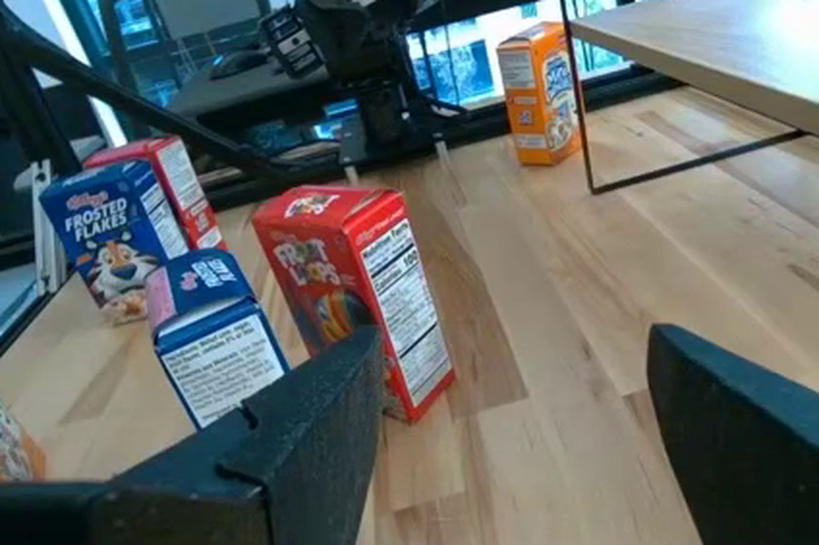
Q1. depth of the blue cereal box near (223, 360)
I need it in millimeters. Roughly is fine.
A1. 237

Q2. Given the gripper's current pointing direction, how far ahead of the fingertips is the red box near (333, 230)? I need it in millimeters. Roughly is fine.
A2. 177

Q3. From the wrist cam's point of view, where is the blue cereal box near (223, 360) relative to the gripper's aim, horizontally and vertically? I need it in millimeters. Roughly is fine.
A3. left by 102 / down by 69

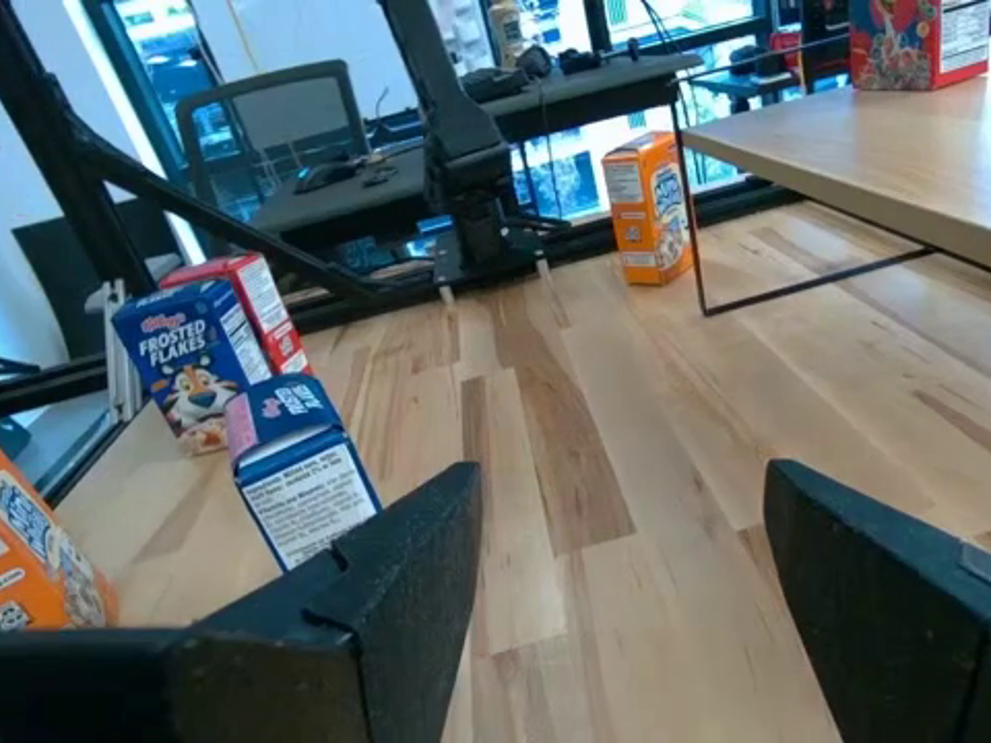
Q4. depth of the red box near (919, 40)
I need it in millimeters. Roughly is fine.
A4. 395

Q5. Given the gripper's current pointing direction, how far ahead of the fingertips is the blue cereal box near (300, 475)? I need it in millimeters. Roughly is fine.
A5. 110

Q6. From the wrist cam's point of view, where is the red box near (919, 40) relative to the gripper's aim, horizontally and vertically? I need it in millimeters. Roughly is fine.
A6. right by 198 / up by 102

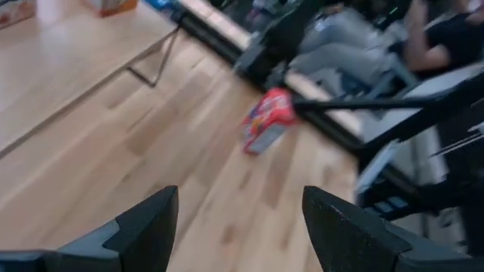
Q7. depth of the orange box near (270, 117)
I need it in millimeters. Roughly is fine.
A7. 497

